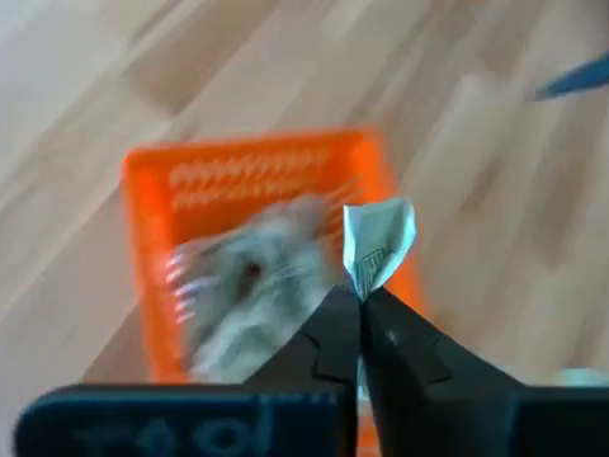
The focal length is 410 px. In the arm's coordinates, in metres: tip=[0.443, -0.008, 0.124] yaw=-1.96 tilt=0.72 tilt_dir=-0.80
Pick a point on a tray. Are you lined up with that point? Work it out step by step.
Tray: pixel (248, 163)
Going straight down, the gripper lands at: (273, 332)
Error right in the image: about -0.023 m
Error up in the image: about 0.074 m
Image right, in the arm's axes = (cos(yaw), sin(yaw)) = (cos(-1.96), sin(-1.96)) = (-0.379, -0.925)
Image up, in the arm's axes = (-sin(yaw), cos(yaw)) = (0.925, -0.379)
Move = error right * image right + error up * image up = -0.023 * (-0.379, -0.925) + 0.074 * (0.925, -0.379) = (0.077, -0.007) m
Target = tip + move = (0.443, -0.008) + (0.077, -0.007) = (0.520, -0.015) m
Distance to move = sqrt(0.077^2 + (-0.007)^2) = 0.077 m
Lined up (within 0.02 m)? 0.077 >= 0.02, so no
